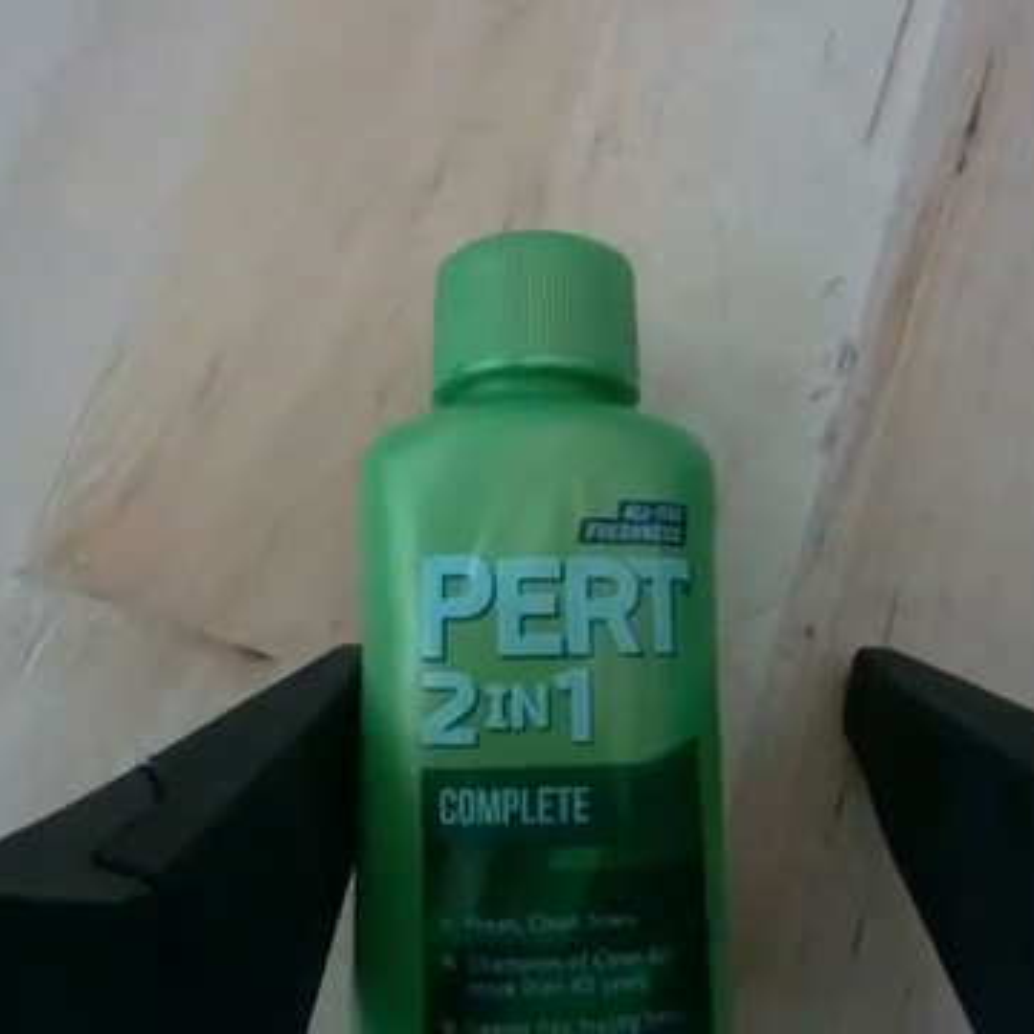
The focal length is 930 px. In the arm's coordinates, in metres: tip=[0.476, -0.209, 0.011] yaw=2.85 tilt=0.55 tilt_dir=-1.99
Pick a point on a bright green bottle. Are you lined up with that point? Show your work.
Bright green bottle: pixel (541, 920)
Where the gripper would land: (619, 687)
Error right in the image ≈ -0.012 m
Error up in the image ≈ -0.019 m
Image right, in the arm's axes = (cos(yaw), sin(yaw)) = (cos(2.85), sin(2.85)) = (-0.958, 0.287)
Image up, in the arm's axes = (-sin(yaw), cos(yaw)) = (-0.287, -0.958)
Move = error right * image right + error up * image up = -0.012 * (-0.958, 0.287) + (-0.019) * (-0.287, -0.958) = (0.017, 0.015) m
New position = tip + move = (0.476, -0.209) + (0.017, 0.015) = (0.493, -0.194) m
Length of the move = sqrt(0.017^2 + 0.015^2) = 0.023 m
Lined up (within 0.02 m)? 0.023 >= 0.02, so no
